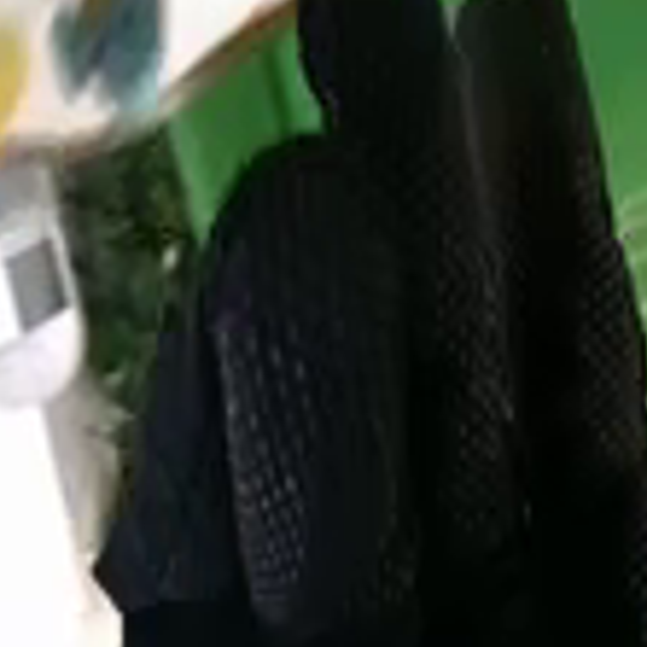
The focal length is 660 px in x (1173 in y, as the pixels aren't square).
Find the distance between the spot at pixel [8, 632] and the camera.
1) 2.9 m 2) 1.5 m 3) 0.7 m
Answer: 1) 2.9 m
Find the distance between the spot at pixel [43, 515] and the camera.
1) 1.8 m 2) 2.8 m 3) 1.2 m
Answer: 2) 2.8 m
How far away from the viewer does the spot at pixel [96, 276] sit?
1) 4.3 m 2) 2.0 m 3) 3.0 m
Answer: 3) 3.0 m
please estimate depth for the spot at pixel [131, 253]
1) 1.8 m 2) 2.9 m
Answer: 2) 2.9 m
